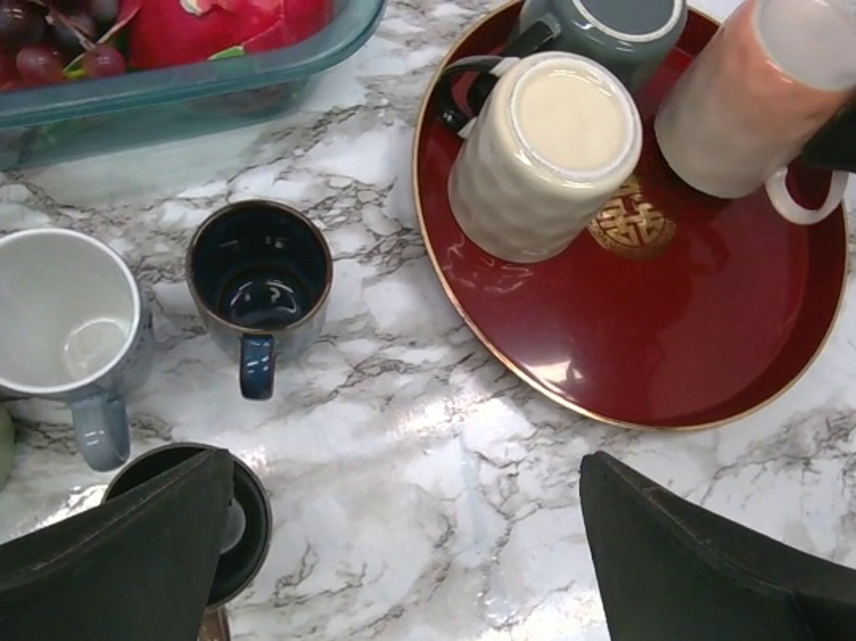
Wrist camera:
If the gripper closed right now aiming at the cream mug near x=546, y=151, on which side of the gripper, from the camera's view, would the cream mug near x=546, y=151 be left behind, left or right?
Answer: right
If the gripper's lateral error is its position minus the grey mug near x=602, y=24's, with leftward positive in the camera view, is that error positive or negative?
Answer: positive
